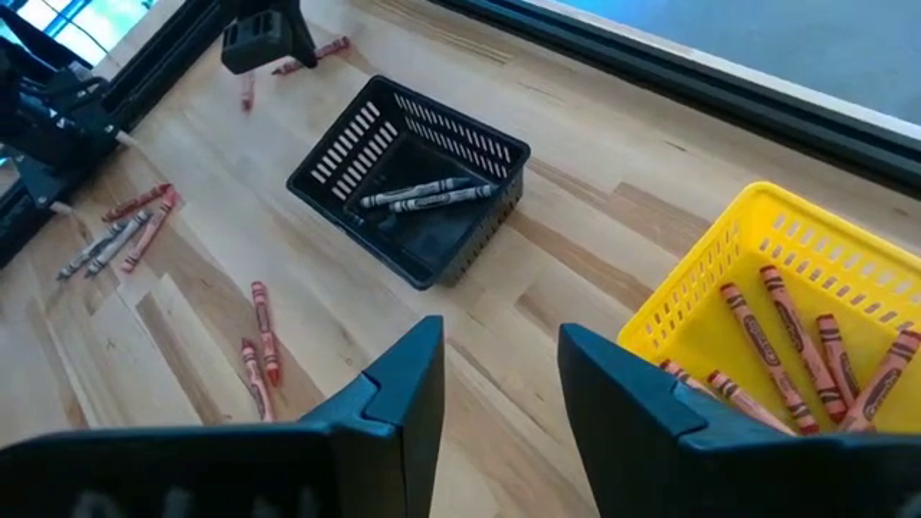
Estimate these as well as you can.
Would the reddish crayon at x=797, y=409 sit on the left once the photo is rotated through 180 degrees?
[a] no
[b] yes
Answer: [b]
Sorting objects by depth in ascending order, with depth measured from the camera, which comes first, the reddish crayon at x=797, y=409 or the red crayon at x=261, y=297?
[a] the reddish crayon
[b] the red crayon
Answer: [a]
If the red crayon at x=261, y=297 tows the reddish crayon at x=797, y=409 behind it, which way is the pair heading in the image, right or left?
[a] right
[b] left
Answer: [b]
